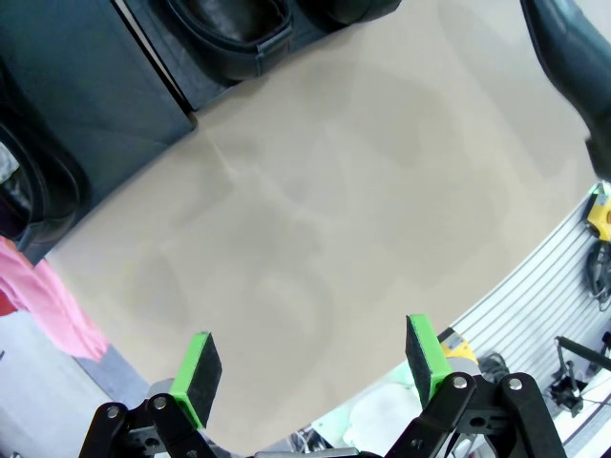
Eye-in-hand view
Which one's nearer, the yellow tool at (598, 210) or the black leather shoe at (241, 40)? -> The black leather shoe is nearer the lens.
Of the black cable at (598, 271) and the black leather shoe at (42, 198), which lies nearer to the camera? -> Closer: the black leather shoe
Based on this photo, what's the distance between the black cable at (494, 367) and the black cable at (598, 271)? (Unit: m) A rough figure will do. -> Looks like 0.36 m.
